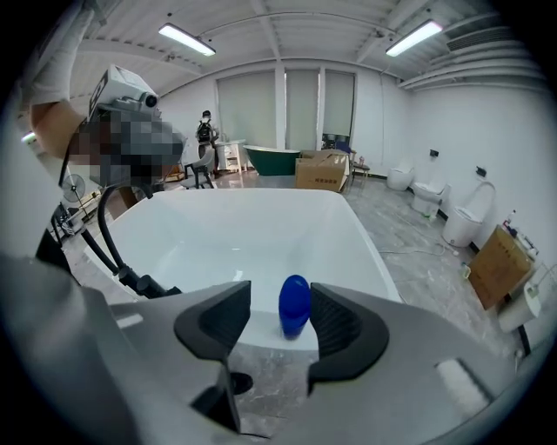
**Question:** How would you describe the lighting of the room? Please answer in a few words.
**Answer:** Bright, with overhead fluorescent-style lights

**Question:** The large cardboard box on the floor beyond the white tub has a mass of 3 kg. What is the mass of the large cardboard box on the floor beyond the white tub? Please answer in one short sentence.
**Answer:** The large cardboard box has a mass of 3 kg.

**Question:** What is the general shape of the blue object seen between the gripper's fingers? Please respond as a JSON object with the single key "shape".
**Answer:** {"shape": "oval"}

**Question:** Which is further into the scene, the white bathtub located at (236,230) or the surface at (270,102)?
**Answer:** the surface at (270,102)

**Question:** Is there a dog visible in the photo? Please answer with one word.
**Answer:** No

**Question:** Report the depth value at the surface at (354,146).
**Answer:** approx. 2.87 metres

